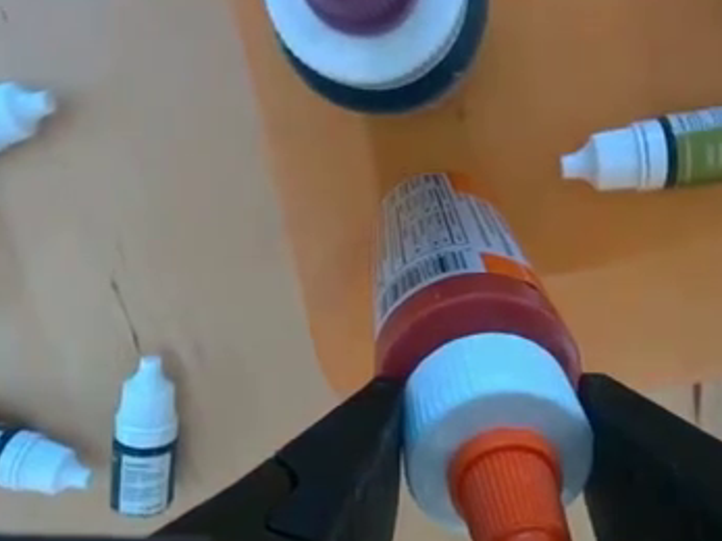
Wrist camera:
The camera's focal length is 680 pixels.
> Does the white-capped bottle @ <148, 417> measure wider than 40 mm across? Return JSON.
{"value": false}
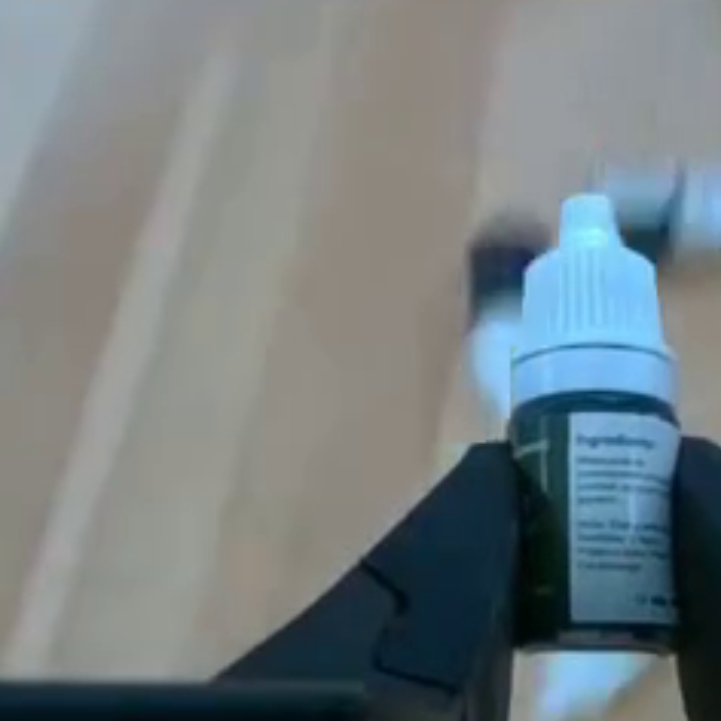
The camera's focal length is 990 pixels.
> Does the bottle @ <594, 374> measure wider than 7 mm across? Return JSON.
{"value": true}
